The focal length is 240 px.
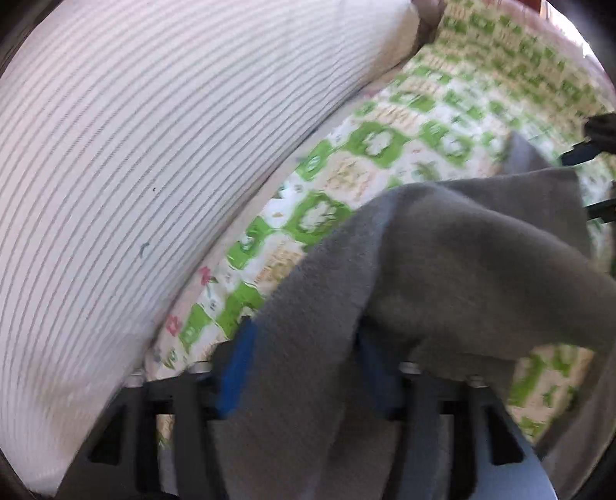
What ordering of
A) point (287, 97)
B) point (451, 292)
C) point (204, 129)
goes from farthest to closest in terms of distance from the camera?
point (287, 97), point (204, 129), point (451, 292)

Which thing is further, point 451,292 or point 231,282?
point 231,282

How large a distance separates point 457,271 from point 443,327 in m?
0.028

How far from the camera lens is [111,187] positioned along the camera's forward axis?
0.106 m

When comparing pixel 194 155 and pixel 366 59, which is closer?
pixel 194 155

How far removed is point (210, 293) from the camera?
7.23 inches

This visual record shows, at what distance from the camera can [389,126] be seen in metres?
0.194

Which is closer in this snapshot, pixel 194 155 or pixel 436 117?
pixel 194 155

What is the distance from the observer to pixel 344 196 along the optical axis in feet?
0.590

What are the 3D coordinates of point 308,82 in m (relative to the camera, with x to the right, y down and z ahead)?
(0.001, -0.159, 0.185)

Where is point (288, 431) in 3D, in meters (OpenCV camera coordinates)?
(-0.008, 0.080, 0.083)

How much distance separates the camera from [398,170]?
0.579 feet

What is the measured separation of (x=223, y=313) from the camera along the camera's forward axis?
17.5 centimetres

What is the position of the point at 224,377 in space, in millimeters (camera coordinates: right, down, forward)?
(-28, 42, 68)

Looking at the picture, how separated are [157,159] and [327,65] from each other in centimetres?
18.5

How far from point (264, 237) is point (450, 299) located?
13.9cm

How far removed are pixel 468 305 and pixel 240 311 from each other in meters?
0.151

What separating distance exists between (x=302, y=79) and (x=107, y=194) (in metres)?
0.185

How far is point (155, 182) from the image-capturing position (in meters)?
0.132

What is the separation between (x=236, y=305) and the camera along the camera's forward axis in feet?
0.570

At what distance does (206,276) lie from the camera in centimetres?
19.1

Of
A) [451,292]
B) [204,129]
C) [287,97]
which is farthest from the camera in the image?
[287,97]

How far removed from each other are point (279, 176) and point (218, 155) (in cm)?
6.0
